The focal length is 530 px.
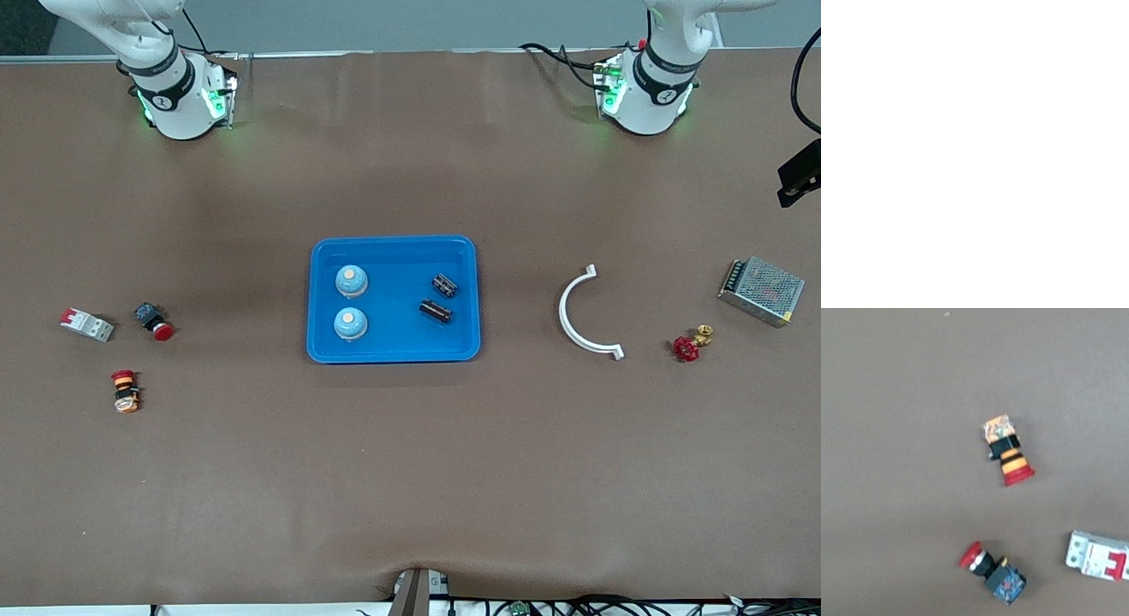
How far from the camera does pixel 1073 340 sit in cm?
61.8

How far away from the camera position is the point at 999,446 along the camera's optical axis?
61.0cm

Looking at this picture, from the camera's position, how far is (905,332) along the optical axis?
0.647 metres

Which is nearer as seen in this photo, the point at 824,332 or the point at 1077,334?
the point at 1077,334

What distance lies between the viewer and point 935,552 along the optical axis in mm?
653

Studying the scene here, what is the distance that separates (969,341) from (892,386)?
10.4cm

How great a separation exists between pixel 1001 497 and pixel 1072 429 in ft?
0.386

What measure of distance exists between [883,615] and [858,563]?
7.1 centimetres

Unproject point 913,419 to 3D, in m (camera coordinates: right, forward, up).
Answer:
(-0.069, 0.650, 0.049)

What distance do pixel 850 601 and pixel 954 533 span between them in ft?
0.506

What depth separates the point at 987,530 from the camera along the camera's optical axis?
0.643 meters

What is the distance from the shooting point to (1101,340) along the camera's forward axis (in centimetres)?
61.3

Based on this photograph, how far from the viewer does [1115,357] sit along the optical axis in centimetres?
61.2

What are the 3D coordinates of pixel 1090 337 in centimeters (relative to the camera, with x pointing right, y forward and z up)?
(13.5, 61.5, 14.6)

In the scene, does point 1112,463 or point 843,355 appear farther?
point 843,355

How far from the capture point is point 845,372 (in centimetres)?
66.0

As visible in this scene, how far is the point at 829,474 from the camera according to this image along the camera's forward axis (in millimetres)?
668

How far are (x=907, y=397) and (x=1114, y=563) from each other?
307 mm

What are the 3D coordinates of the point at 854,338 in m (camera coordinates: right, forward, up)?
(-0.136, 0.657, 0.142)

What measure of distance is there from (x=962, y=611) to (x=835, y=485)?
215 mm
